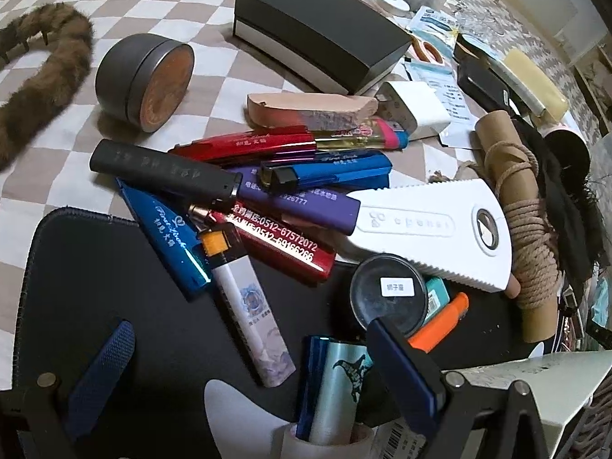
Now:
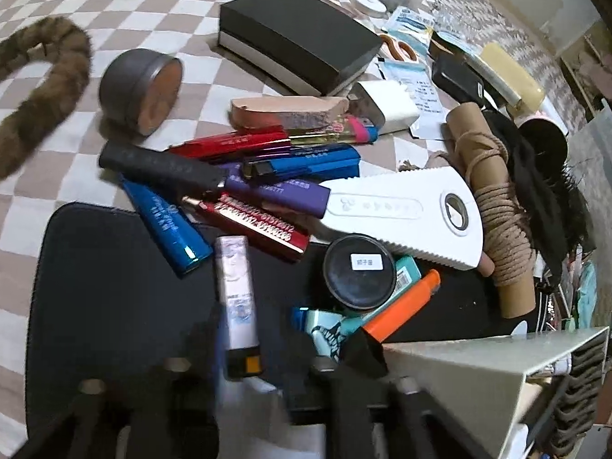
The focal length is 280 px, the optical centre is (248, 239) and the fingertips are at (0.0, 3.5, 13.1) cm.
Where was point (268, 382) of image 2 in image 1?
[280, 418]
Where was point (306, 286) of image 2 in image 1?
[327, 313]
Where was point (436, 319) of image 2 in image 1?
[461, 345]
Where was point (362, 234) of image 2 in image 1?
[392, 254]
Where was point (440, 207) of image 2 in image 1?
[472, 224]
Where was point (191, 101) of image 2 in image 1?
[202, 95]
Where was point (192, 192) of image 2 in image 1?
[200, 200]
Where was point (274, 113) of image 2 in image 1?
[297, 111]
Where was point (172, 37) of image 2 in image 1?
[182, 26]
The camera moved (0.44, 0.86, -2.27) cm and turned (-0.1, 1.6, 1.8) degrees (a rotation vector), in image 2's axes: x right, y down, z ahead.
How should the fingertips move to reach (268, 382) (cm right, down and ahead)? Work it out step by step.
In image 1: (280, 418)
Lens distortion: too large to triangulate
Depth by eye: about 14.5 cm
Right of the camera: about 1.2 cm
Down from the camera: about 8.2 cm
From the fingertips = (right, down, depth) - fingertips = (1.2, 8.2, 14.5) - (0.0, 3.5, 13.1) = (1.2, 4.7, 1.4) cm
Would closing now pinch that exact spot? no
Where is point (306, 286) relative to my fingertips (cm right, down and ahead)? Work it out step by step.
In image 1: (327, 313)
Lens distortion: small
Corrected for the turn = (327, 313) rotated by (0.1, -1.6, -1.8) degrees = (321, 310)
Parallax in y = 310 - 286 = 24 px
Pixels from centre = 310 - 239 = 71 px
Depth = (focal length * move down - pixels from centre * move ahead) / parallax = (280 * 0.86 - 71 * (-2.27)) / 24 = (240.8 - (-161.17)) / 24 = 401.97 / 24 = 16.7 cm
Right of the camera = (x - centre x) * depth / focal length = (306 - 248) * 16.7 / 280 = 3.5 cm
Down from the camera = (y - centre y) * depth / focal length = (286 - 239) * 16.7 / 280 = 2.8 cm
From the fingertips = (right, down, depth) - fingertips = (3.5, 2.8, 16.7) - (0.0, 3.5, 13.1) = (3.5, -0.7, 3.6) cm
Would closing now pinch that exact spot? no
